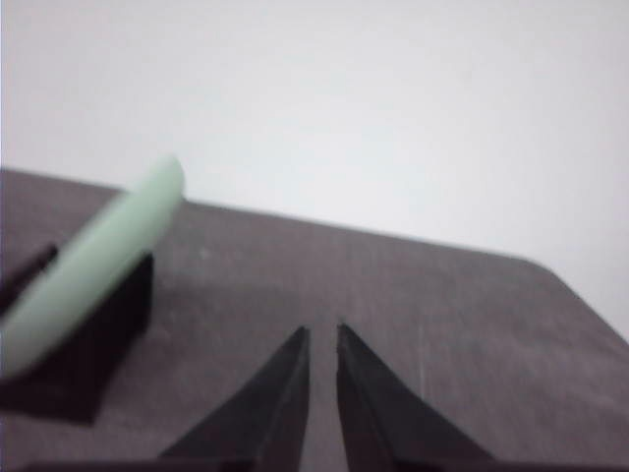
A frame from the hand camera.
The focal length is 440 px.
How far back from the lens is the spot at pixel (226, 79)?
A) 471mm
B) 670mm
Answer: B)
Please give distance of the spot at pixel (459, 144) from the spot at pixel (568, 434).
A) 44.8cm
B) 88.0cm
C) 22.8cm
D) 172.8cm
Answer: A)
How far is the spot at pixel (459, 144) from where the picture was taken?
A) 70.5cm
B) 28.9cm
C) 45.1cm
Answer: A)
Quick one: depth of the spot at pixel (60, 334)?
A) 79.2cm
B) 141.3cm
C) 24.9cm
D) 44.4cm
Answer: C)
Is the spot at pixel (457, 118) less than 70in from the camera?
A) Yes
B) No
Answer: A)
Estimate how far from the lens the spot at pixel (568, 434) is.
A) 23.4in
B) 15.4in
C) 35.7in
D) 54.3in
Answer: B)
